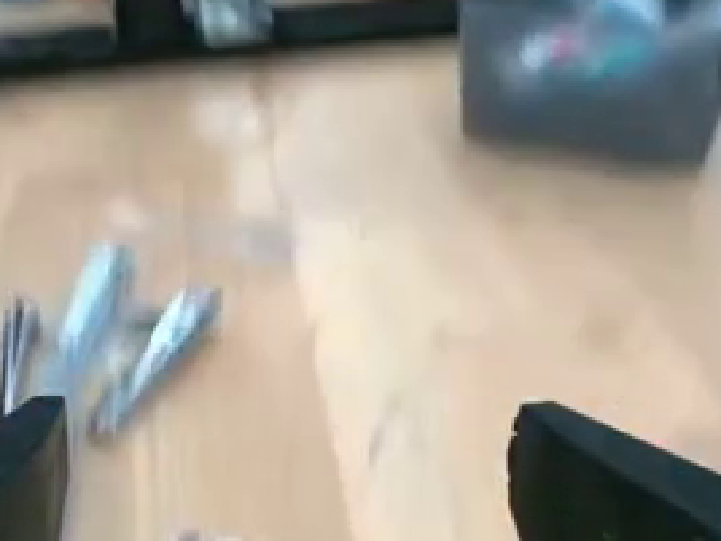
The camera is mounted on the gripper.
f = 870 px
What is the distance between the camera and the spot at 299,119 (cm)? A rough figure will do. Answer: 53
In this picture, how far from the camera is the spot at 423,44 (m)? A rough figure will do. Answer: 0.62
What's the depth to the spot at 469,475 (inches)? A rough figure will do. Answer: 12
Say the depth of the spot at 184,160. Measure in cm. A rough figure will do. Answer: 49
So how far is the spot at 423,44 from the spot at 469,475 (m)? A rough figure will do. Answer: 0.39
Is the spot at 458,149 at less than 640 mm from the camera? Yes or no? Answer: Yes.
